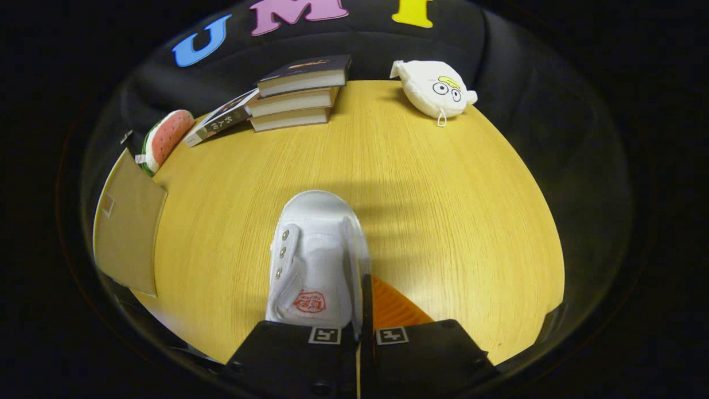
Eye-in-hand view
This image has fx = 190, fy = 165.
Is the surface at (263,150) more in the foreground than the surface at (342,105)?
Yes.
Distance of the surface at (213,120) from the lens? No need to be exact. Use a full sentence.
The distance between the lens and the surface at (213,120) is 31 centimetres.
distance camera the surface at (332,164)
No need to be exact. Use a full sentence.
In camera coordinates, the surface at (332,164) has a depth of 27 centimetres.
